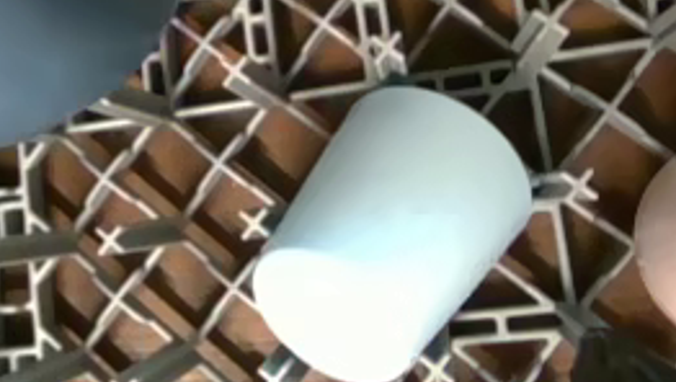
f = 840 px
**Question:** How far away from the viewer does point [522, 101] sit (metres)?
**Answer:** I'd estimate 0.361 m.

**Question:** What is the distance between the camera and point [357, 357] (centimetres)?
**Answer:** The depth is 28.1 cm.

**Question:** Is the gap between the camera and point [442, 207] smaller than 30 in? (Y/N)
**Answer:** Y

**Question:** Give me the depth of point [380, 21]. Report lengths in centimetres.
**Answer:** The depth is 36.6 cm.

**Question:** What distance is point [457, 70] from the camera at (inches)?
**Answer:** The camera is 14.1 in from point [457, 70].

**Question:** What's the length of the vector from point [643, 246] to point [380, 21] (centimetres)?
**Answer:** 14.1 cm

